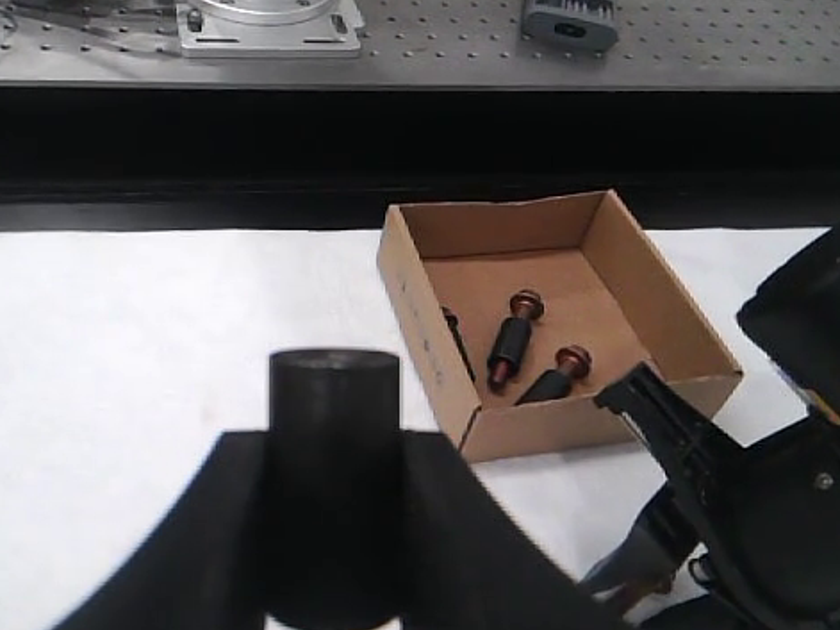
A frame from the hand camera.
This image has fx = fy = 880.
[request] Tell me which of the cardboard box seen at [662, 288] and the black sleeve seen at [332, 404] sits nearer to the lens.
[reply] The black sleeve.
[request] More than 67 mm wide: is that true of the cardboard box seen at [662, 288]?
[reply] Yes.
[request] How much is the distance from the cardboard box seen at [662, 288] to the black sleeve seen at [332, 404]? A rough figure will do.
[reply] 0.44 m.
